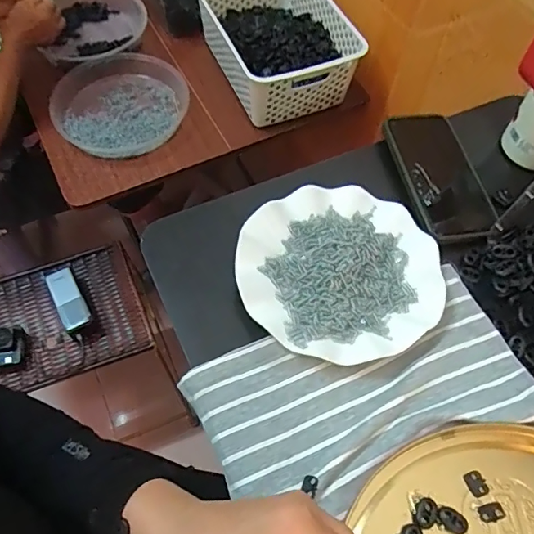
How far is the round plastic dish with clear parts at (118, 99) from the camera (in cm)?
85.4
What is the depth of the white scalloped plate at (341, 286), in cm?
44.9
